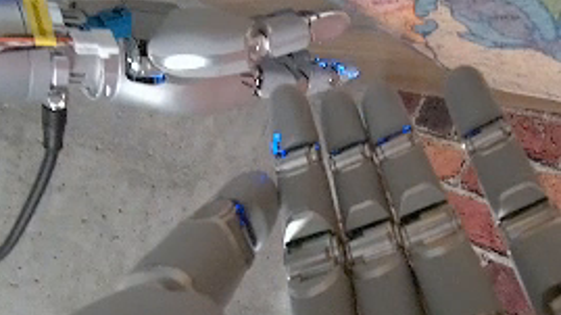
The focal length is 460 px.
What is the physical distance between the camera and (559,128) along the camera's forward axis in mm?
628

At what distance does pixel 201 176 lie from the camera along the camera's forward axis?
0.908 metres

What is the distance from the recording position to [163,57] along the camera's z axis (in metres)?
0.298

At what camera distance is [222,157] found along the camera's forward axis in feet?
3.029

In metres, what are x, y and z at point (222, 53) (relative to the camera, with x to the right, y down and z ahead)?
(-0.033, -0.054, 0.298)

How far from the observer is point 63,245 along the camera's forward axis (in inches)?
32.20

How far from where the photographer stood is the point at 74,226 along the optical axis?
0.821 m

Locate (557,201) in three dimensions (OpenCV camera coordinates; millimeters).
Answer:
(382, 55, 598)

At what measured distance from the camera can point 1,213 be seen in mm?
760

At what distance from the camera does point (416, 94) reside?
0.877m

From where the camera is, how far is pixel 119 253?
0.862 m
